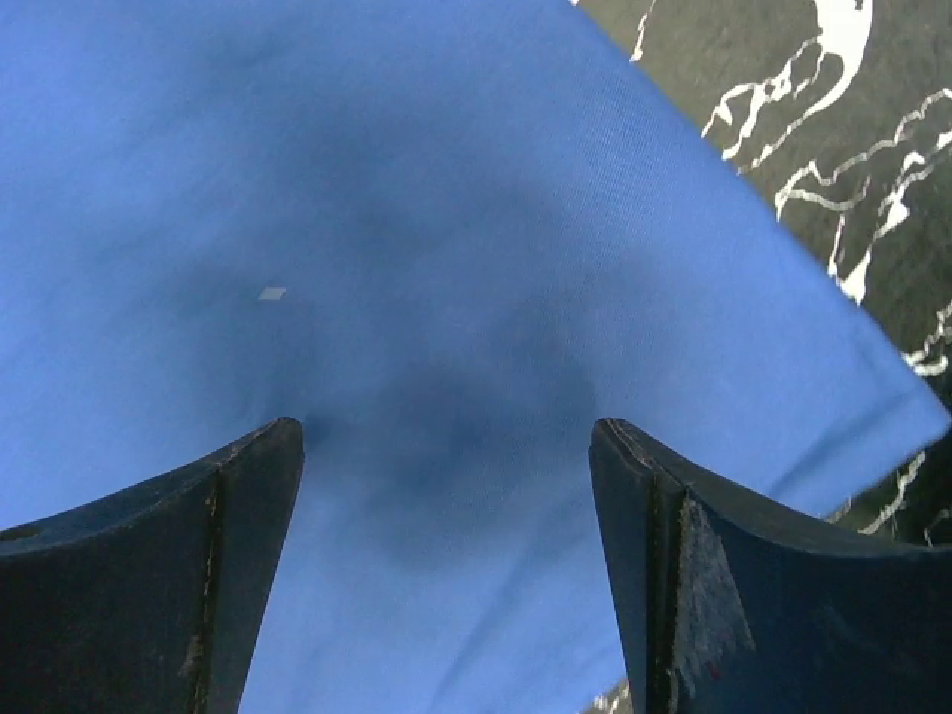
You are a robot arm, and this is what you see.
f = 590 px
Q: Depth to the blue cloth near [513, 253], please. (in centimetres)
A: Roughly 14.6cm from the viewpoint.
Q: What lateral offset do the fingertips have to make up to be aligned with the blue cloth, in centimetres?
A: Estimate: 1.8cm to the right.
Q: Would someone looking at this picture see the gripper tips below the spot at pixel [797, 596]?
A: No.
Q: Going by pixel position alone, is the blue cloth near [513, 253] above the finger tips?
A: Yes.
